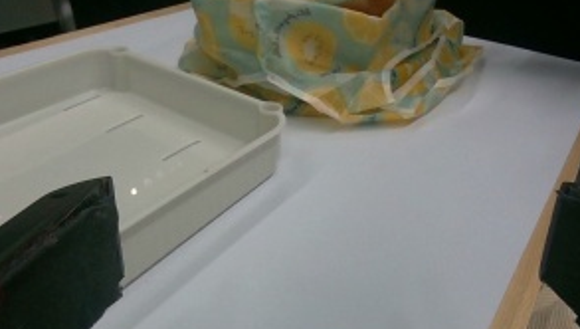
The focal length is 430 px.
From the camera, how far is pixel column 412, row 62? 16.7 inches
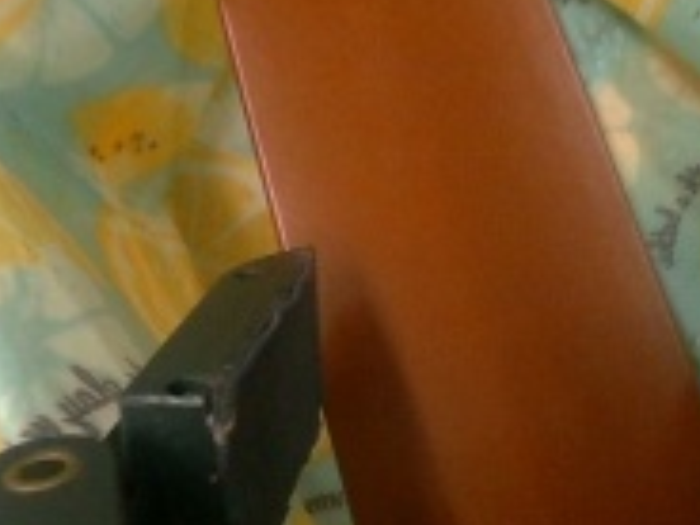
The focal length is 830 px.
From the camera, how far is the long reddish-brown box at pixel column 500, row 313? 4.4 inches
